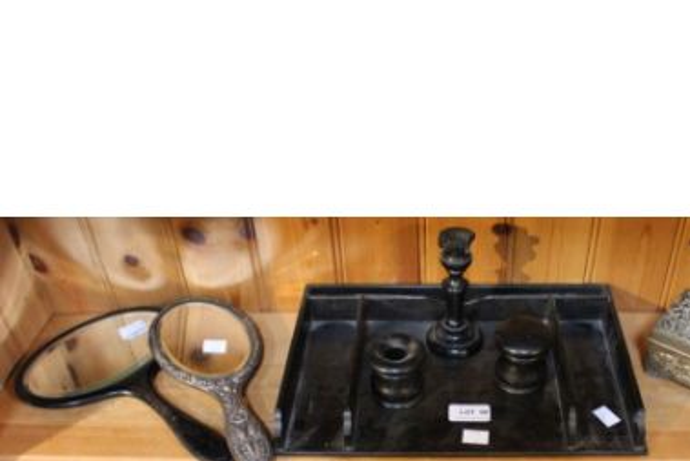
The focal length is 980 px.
Figure out the length of the rectangular desk tray at (425,427). Measure in mm.
=> about 289 mm
Before I go further, how long is the turned candlestick at (454,290)? Measure in mm.
=> about 110 mm
